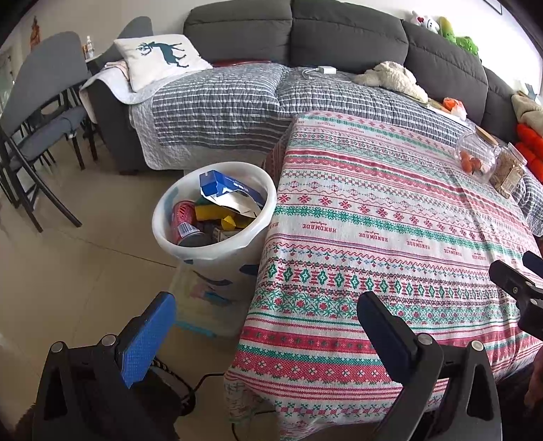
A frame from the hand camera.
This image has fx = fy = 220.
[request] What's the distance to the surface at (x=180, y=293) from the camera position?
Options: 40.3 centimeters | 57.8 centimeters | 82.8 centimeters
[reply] 40.3 centimeters
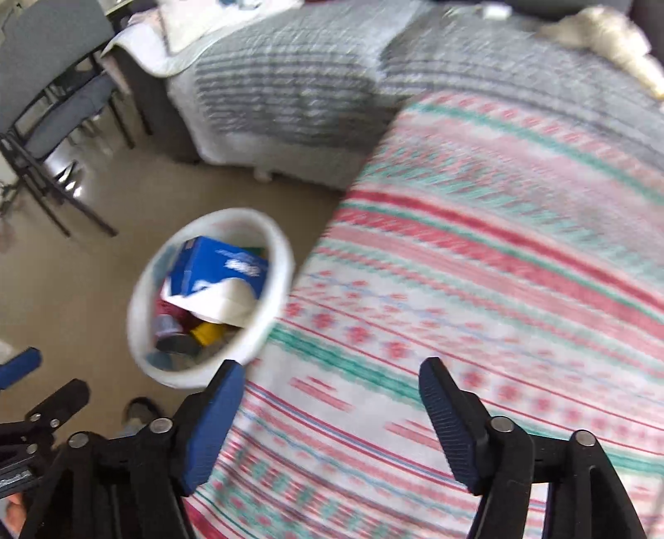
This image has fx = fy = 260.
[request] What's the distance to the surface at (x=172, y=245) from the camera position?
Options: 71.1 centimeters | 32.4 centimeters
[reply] 32.4 centimeters
